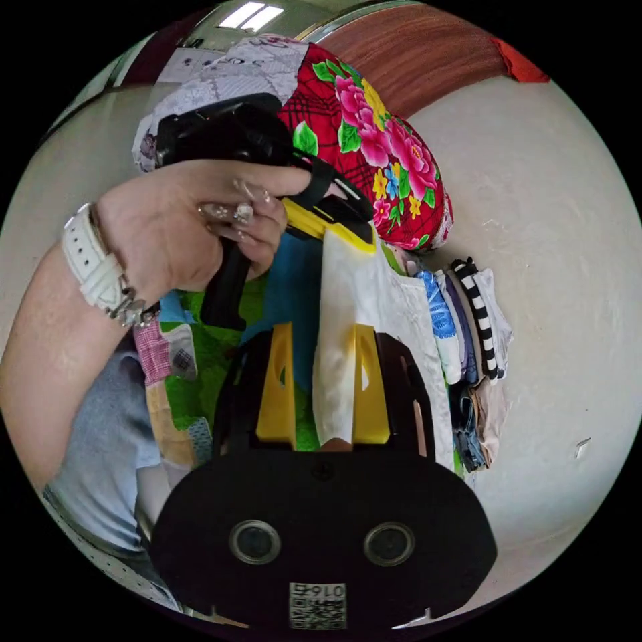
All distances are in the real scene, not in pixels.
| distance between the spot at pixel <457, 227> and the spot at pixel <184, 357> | 135.8 centimeters |
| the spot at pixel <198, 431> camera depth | 16.0 centimeters |
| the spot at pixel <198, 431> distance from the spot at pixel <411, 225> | 84.8 centimeters |
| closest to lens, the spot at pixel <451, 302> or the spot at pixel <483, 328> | the spot at pixel <483, 328> |
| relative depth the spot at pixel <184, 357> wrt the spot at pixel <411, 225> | -45.5 centimeters |
